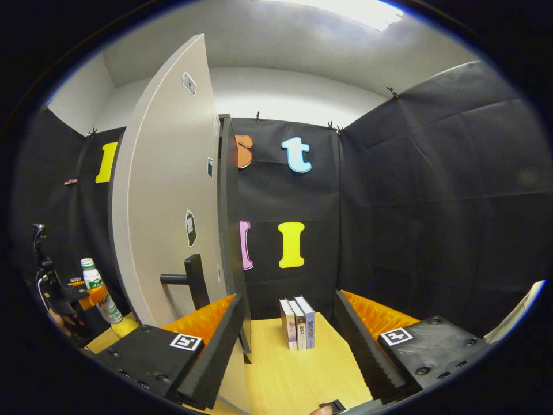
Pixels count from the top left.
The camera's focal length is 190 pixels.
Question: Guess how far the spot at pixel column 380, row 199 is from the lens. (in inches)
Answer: About 31.6 in

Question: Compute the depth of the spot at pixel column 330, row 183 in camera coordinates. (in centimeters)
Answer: About 113.9 cm

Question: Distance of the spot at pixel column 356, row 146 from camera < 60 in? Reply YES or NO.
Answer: YES

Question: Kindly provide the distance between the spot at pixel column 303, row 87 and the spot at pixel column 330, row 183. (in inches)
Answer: About 42.4 in

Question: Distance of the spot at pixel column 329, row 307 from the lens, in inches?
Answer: About 41.3 in

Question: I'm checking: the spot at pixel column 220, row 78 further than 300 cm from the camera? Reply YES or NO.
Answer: NO

